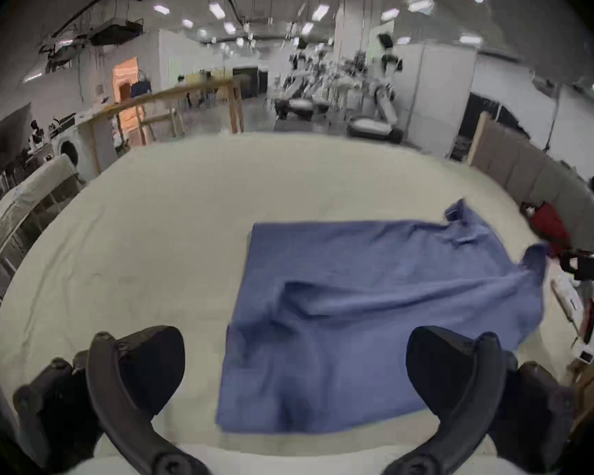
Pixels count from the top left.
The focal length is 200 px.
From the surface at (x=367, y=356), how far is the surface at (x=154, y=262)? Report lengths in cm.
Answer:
33.1 cm
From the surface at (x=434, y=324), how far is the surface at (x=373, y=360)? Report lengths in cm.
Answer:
11.0 cm
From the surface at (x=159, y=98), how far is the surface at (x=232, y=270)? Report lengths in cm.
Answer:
169.7 cm
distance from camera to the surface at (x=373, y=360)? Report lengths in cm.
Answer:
18.8 cm
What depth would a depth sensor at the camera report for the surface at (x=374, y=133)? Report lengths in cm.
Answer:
200.6 cm
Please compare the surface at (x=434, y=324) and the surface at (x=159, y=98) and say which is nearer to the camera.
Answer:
the surface at (x=434, y=324)
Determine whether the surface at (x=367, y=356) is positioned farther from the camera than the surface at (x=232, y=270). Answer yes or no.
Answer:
no
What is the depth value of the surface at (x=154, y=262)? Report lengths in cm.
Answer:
26.2 cm
